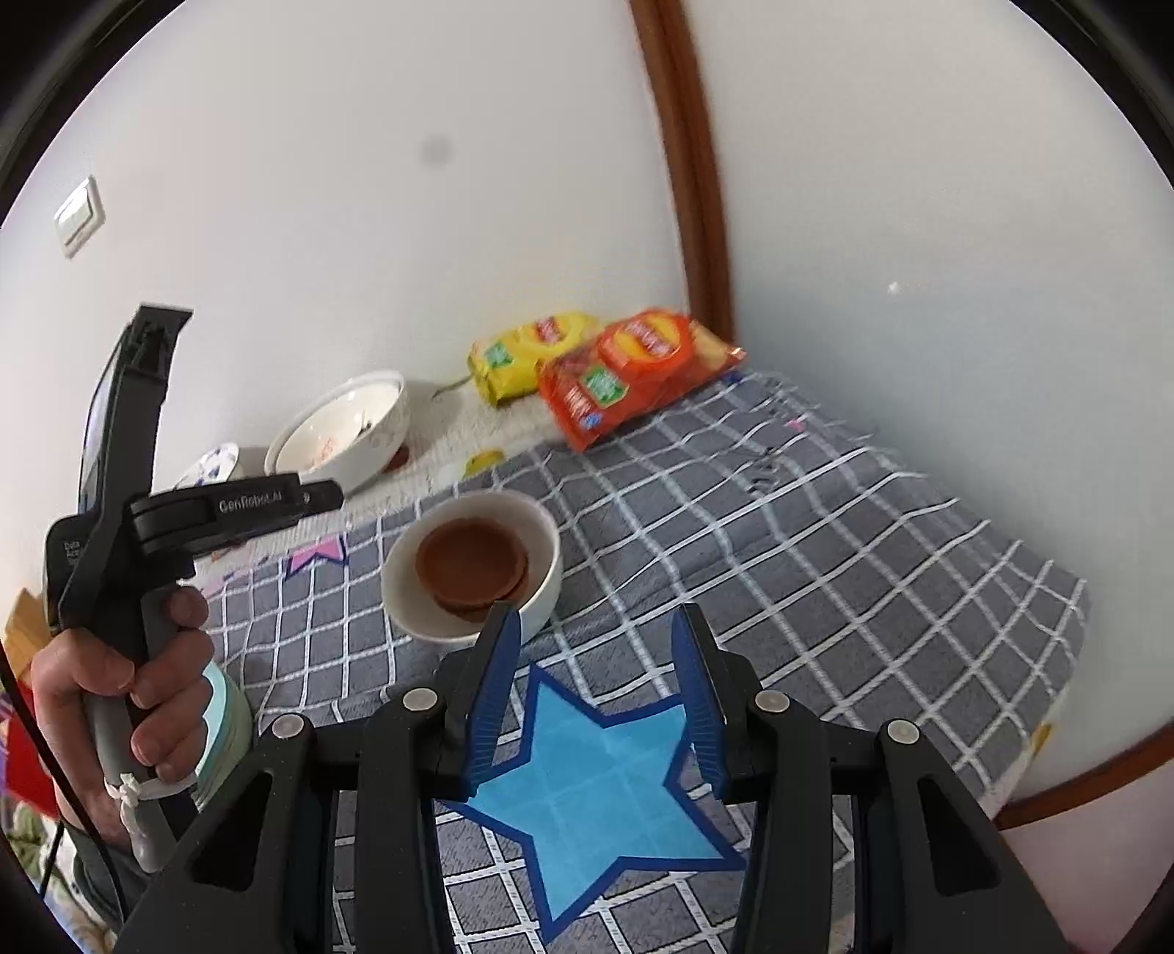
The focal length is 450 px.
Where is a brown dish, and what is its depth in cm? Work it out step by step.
Position in the image: (470, 561)
Opposite edges: (427, 592), (519, 539)
Size in pixels = √((519 − 427)² + (592 − 539)²) = 106 px
Physical size ≈ 7.2 cm
Depth = focal length × physical size / size in pixels = 450 × 7.2 / 106 = 30.6 cm
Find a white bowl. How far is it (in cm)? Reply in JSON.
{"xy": [413, 610], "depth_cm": 26.8}
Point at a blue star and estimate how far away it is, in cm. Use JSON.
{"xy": [593, 800], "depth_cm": 21.0}
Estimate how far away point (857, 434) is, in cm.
41.7
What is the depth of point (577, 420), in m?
0.40
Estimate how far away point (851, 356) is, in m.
0.45
